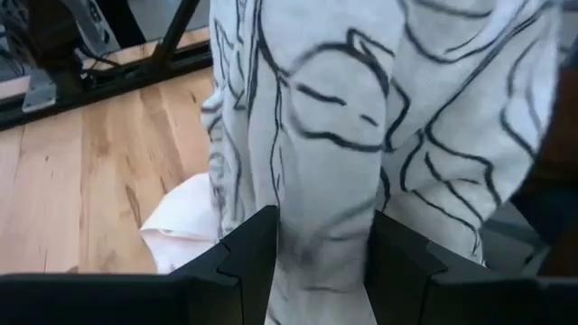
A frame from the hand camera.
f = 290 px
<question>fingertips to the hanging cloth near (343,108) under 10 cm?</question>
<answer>yes</answer>
